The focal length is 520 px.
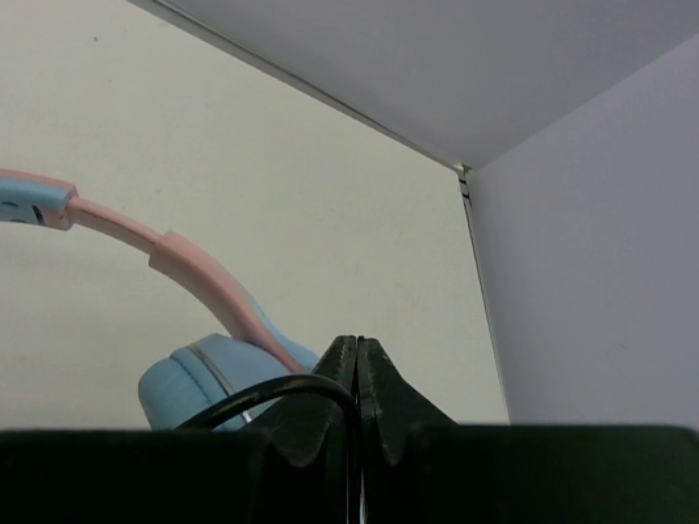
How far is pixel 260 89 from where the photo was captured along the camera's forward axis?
0.616m

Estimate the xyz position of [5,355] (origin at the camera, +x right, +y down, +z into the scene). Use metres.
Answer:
(-0.229, 0.062, 0.342)

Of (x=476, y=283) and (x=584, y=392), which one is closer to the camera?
(x=584, y=392)

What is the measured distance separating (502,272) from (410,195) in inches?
8.33

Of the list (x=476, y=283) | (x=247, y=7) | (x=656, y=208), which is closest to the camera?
(x=247, y=7)

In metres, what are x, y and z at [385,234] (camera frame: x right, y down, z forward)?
(0.047, -0.035, 0.666)

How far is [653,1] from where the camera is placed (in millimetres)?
621

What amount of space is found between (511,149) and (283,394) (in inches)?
33.31

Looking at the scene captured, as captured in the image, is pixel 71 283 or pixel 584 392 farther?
pixel 584 392

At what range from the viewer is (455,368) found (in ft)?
2.144

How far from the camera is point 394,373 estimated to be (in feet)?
0.361

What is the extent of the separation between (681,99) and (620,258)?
0.730 feet

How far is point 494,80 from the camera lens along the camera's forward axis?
2.374 ft

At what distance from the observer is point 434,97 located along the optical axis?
74.9cm

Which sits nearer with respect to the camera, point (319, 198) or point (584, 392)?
point (319, 198)

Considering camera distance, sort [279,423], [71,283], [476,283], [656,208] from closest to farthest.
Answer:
[279,423]
[71,283]
[656,208]
[476,283]

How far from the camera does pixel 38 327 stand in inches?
14.21

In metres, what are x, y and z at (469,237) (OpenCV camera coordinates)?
(0.188, -0.039, 0.809)

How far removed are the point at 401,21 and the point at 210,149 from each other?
0.285 m

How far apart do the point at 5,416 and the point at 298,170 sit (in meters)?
0.382

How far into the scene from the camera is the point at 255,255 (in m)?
0.513

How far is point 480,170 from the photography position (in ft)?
2.981

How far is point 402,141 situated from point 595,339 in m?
0.400
